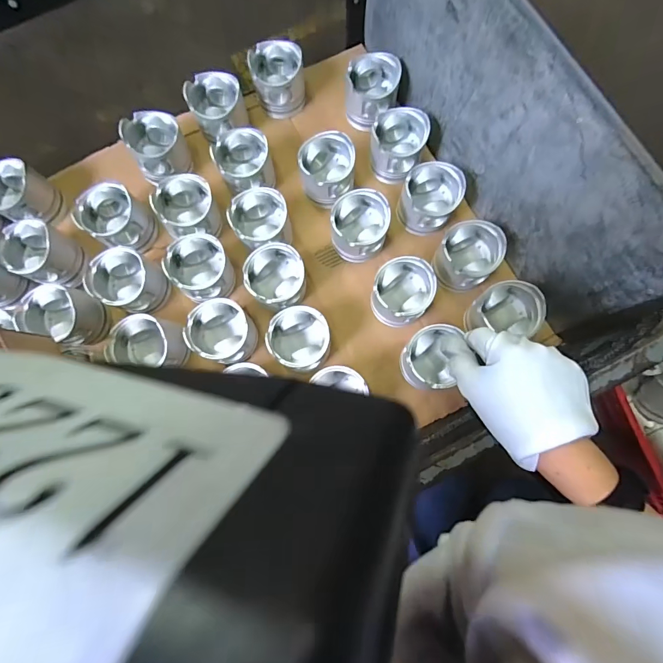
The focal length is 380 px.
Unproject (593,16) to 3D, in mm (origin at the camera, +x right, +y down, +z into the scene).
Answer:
(933, -1123, 1344)

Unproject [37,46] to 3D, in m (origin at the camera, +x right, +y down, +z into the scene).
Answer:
(-0.853, -0.828, 1.095)

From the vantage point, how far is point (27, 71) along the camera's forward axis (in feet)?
3.631

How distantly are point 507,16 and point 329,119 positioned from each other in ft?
1.196

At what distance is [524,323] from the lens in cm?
55.8

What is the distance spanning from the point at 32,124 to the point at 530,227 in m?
1.433

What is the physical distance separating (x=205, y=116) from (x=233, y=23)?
922mm

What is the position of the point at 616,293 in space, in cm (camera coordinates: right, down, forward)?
(35.8, -4.8, 47.3)

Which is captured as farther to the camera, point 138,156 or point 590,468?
point 138,156

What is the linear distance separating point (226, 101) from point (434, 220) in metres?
0.430

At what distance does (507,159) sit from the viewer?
1.782 feet

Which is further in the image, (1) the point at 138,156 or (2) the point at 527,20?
(1) the point at 138,156

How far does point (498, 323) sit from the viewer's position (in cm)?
59.4

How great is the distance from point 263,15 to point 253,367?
1.318 metres

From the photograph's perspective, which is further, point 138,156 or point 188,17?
point 188,17

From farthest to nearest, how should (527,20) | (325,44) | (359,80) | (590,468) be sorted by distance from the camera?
(325,44) → (359,80) → (527,20) → (590,468)

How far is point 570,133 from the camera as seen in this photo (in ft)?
1.442

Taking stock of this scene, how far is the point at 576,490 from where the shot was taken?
28.1 cm

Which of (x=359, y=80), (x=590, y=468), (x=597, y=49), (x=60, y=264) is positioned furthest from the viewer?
(x=597, y=49)

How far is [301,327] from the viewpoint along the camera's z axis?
23.61 inches

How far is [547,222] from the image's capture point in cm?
52.6

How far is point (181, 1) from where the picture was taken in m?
1.241

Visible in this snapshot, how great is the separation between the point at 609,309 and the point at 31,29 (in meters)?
1.584
